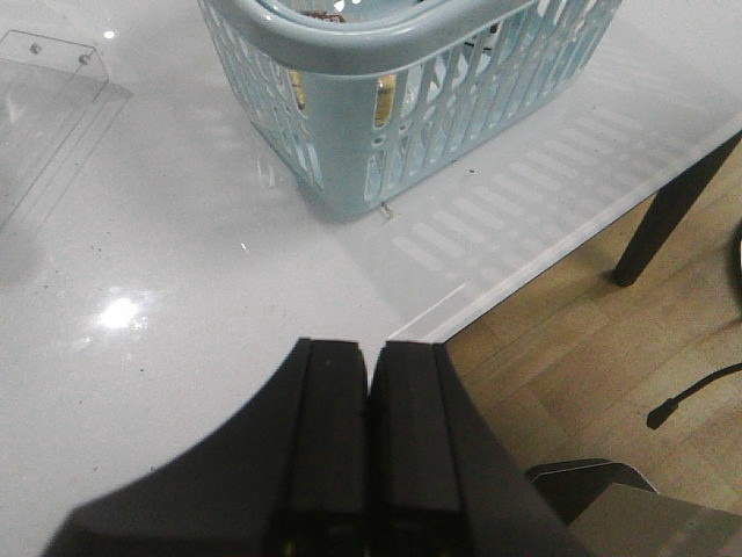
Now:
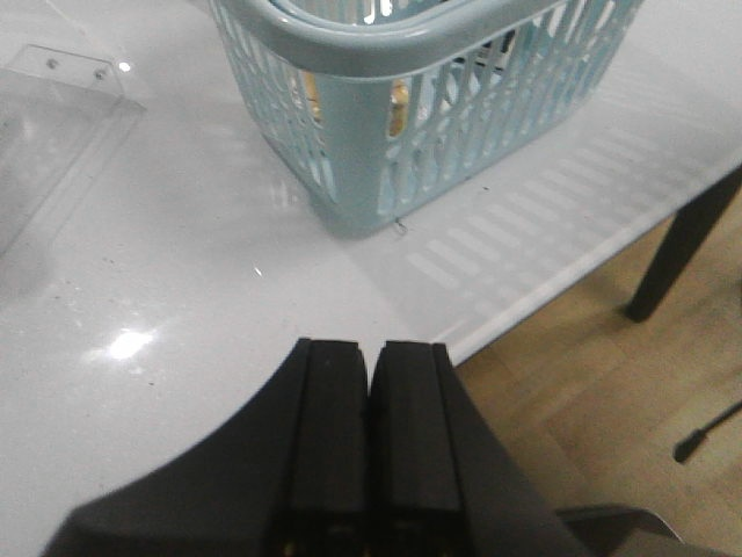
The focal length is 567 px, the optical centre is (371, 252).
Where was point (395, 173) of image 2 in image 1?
[382, 159]
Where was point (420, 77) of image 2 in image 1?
[404, 70]
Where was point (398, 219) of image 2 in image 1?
[384, 203]
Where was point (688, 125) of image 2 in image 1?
[673, 103]
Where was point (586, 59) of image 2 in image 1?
[574, 40]
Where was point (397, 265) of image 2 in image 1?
[383, 249]
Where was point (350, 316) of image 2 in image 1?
[338, 301]
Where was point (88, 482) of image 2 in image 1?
[85, 467]
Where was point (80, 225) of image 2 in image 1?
[65, 211]
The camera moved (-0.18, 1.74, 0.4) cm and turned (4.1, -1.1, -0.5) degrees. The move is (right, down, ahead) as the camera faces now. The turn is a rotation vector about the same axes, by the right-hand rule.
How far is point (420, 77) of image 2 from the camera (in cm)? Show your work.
In image 1: (404, 70)
Lens distortion: small
Without the rotation = (404, 70) rotated by (-4.1, 1.1, 0.5) degrees = (416, 114)
Shift in y = 114 - 77 = 37 px
Pixels from centre = 114 - 252 = -138 px
Depth = (focal length * move down - pixels from centre * move ahead) / shift = (567 * 1.74 - (-138) * 0.4) / 37 = (986.58 - (-55.2)) / 37 = 1041.78 / 37 = 28.2 cm
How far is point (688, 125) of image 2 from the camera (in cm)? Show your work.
In image 1: (673, 103)
Lens distortion: small
Without the rotation = (673, 103) rotated by (-4.1, 1.1, 0.5) degrees = (683, 147)
Shift in y = 147 - 125 = 22 px
Pixels from centre = 147 - 252 = -105 px
Depth = (focal length * move down - pixels from centre * move ahead) / shift = (567 * 1.74 - (-105) * 0.4) / 22 = (986.58 - (-42)) / 22 = 1028.58 / 22 = 46.8 cm
